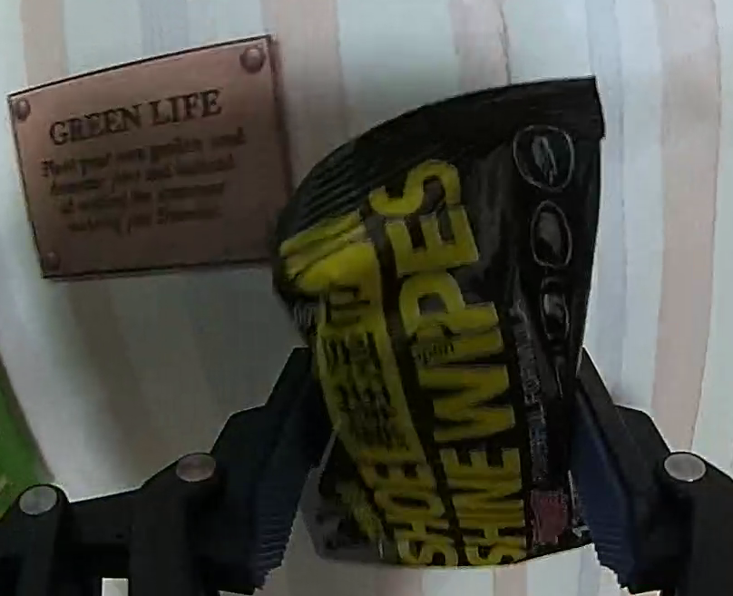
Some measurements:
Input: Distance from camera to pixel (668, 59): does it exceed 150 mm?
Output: No.
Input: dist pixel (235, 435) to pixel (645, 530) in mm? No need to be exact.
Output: Approx. 62 mm.
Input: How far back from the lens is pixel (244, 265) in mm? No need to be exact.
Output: Approx. 103 mm.
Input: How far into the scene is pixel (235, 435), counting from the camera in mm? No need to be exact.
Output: Approx. 86 mm.
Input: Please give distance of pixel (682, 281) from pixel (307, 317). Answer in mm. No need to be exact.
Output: Approx. 70 mm.
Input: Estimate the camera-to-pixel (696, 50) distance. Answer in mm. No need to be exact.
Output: Approx. 77 mm.
